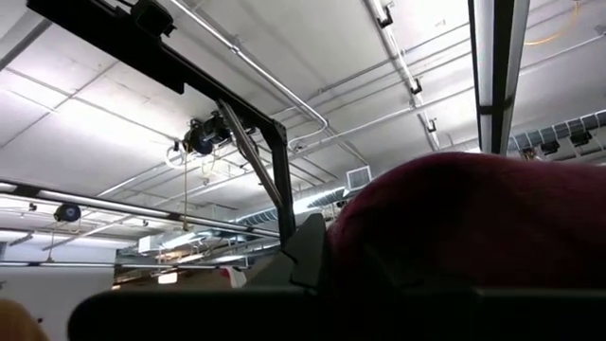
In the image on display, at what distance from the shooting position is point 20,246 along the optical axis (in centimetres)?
412.9

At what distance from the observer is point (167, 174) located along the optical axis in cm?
356.1

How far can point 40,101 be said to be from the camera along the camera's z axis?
226.8 cm

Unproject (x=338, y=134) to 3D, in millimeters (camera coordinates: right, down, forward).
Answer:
(393, -424, 3498)

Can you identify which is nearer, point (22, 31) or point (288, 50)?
point (22, 31)

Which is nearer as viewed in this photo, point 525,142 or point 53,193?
point 53,193

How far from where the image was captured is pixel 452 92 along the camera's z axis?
3.07m

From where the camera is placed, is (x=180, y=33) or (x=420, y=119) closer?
(x=180, y=33)

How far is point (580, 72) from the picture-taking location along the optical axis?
2941mm

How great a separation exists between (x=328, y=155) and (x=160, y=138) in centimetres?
200.2

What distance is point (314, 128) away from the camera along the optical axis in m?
3.35

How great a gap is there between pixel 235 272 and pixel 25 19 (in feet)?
5.51

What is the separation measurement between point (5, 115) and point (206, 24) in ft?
5.96

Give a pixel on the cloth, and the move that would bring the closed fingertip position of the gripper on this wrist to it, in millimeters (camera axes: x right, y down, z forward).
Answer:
(473,227), offset (43, -1, -13)

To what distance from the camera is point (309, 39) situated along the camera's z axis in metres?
2.25

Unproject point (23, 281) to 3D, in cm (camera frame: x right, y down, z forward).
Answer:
(-375.9, 146.8, 402.0)

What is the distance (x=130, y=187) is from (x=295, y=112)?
7.422 ft

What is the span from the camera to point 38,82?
6.962 ft
